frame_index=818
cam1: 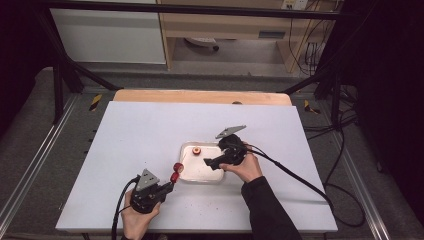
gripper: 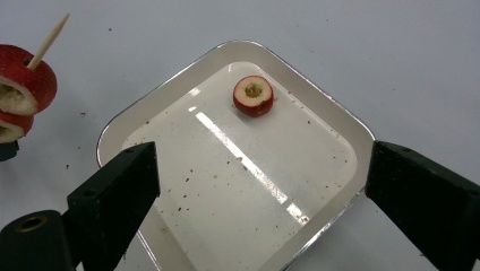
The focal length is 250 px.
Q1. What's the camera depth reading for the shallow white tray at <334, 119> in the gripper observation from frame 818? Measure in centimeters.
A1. 17.2 centimeters.

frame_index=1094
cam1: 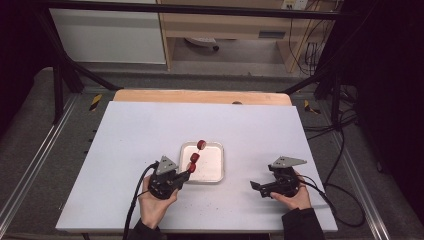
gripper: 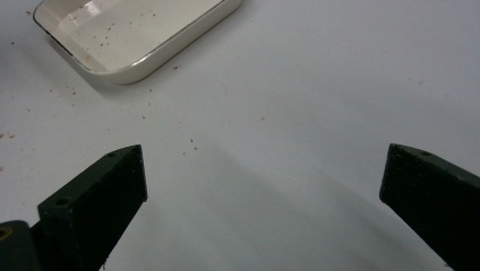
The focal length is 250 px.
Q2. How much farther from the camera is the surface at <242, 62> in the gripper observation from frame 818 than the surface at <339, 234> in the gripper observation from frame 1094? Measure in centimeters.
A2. 10.1 centimeters.

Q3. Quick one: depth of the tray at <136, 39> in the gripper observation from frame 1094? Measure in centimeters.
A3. 19.9 centimeters.

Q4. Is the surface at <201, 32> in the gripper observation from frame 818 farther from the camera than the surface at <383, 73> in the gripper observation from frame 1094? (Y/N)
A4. Y.

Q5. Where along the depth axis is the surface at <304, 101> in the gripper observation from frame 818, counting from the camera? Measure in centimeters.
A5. 18.6 centimeters.

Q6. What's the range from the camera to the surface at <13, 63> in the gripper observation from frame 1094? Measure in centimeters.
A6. 20.9 centimeters.

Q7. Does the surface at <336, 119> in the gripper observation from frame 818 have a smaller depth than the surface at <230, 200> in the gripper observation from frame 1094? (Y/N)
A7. N.

